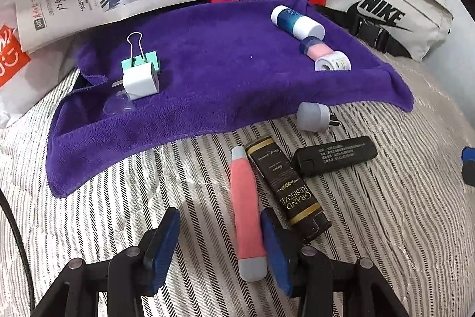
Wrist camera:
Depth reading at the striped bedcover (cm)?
10.0
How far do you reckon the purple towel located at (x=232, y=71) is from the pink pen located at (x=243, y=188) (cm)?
12.5
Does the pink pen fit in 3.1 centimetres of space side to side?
Yes
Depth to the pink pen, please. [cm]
12.4
